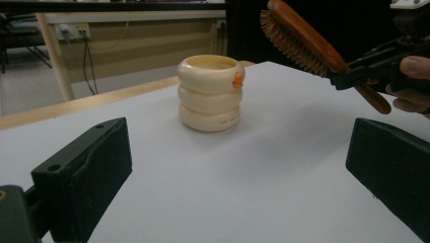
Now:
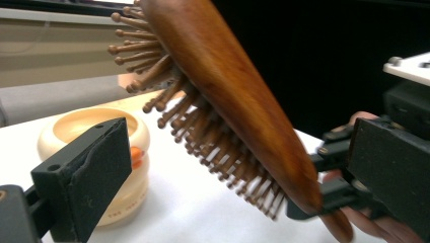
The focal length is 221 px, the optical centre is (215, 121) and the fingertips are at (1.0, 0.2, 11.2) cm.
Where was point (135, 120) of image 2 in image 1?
[233, 61]
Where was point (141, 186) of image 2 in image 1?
[237, 108]
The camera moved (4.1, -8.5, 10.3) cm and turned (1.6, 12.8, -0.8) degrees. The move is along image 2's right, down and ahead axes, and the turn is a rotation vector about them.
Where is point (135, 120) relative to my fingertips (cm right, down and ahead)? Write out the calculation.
Same point in image 1: (233, 61)
Lens distortion: small
Without the rotation = (233, 61) rotated by (-1.6, -12.8, 0.8) degrees = (184, 67)
Parallax in y = 67 - 120 = -53 px
Pixels from centre = 67 - 121 = -54 px
Depth = (focal length * move down - pixels from centre * move ahead) / parallax = (221 * (-8.5) - (-54) * 10.3) / (-53) = (-1878.5 - (-556.2)) / (-53) = -1322.3 / (-53) = 24.9 cm
Right of the camera = (x - centre x) * depth / focal length = (135 - 215) * 24.9 / 221 = -9.0 cm
Down from the camera = (y - centre y) * depth / focal length = (120 - 121) * 24.9 / 221 = -0.1 cm
Offset = (right, down, depth) - fingertips = (-9.0, -0.1, 24.9) - (1.0, 0.2, 11.2) = (-10.0, -0.3, 13.7) cm
Would closing now pinch that exact spot? no
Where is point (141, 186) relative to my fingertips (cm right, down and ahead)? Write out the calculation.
Same point in image 1: (237, 108)
Lens distortion: small
Without the rotation = (237, 108) rotated by (-1.6, -12.8, 0.8) degrees = (188, 114)
Parallax in y = 114 - 186 = -72 px
Pixels from centre = 114 - 121 = -7 px
Depth = (focal length * move down - pixels from centre * move ahead) / parallax = (221 * (-8.5) - (-7) * 10.3) / (-72) = (-1878.5 - (-72.1)) / (-72) = -1806.4 / (-72) = 25.1 cm
Right of the camera = (x - centre x) * depth / focal length = (141 - 215) * 25.1 / 221 = -8.4 cm
Down from the camera = (y - centre y) * depth / focal length = (186 - 121) * 25.1 / 221 = 7.4 cm
Offset = (right, down, depth) - fingertips = (-8.4, 7.4, 25.1) - (1.0, 0.2, 11.2) = (-9.4, 7.2, 13.9) cm
Would closing now pinch that exact spot? no
